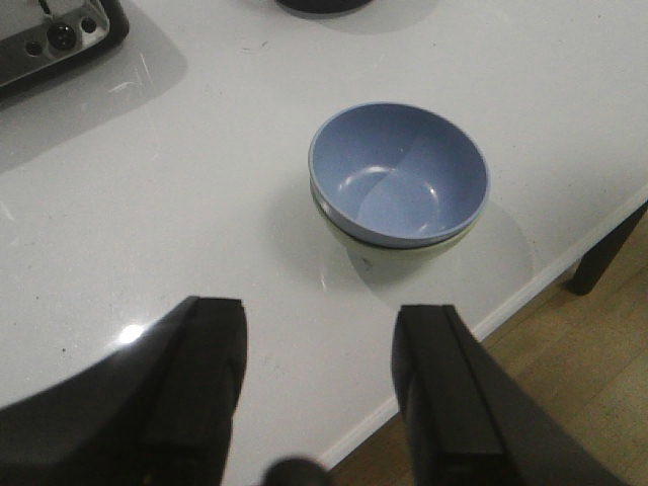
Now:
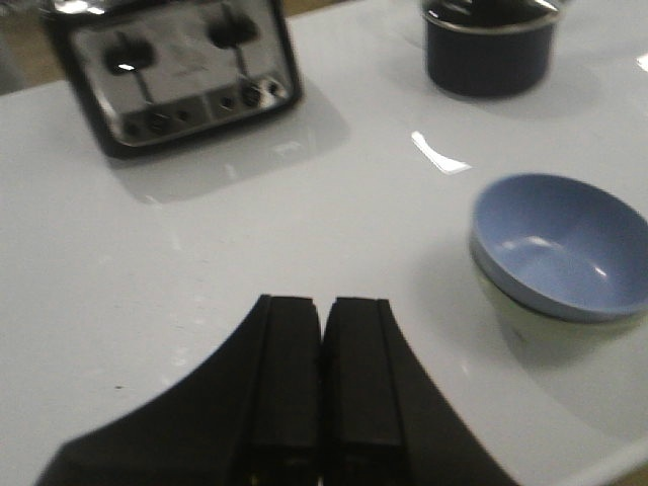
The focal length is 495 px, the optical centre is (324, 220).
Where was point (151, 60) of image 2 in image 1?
out of view
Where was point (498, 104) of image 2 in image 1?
[338, 18]
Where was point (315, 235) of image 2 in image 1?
[162, 189]
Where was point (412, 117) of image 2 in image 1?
[253, 40]
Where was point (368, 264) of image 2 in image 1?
[220, 213]
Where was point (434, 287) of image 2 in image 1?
[288, 226]
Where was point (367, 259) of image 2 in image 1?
[219, 208]
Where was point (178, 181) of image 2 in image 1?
out of view
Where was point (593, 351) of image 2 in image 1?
[430, 264]
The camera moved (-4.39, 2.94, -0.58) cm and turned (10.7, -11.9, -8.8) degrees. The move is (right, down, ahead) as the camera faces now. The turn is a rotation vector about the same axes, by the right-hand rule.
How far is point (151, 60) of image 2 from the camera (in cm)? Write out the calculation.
Same point in image 1: out of view, so can't triangulate
Depth by eye: about 54.8 cm
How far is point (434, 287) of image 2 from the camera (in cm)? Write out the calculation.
Same point in image 1: (288, 226)
Lens distortion: small
Corrected for the turn = (288, 226) rotated by (-10.7, 11.9, 8.8) degrees = (384, 322)
Shift in x = 384 - 434 = -50 px
Pixels from centre = 384 - 324 = 60 px
Depth = (focal length * move right - pixels from centre * move ahead) / shift = (495 * (-4.39) - 60 * (-0.58)) / (-50) = (-2173.05 - (-34.8)) / (-50) = -2138.25 / (-50) = 42.8 cm
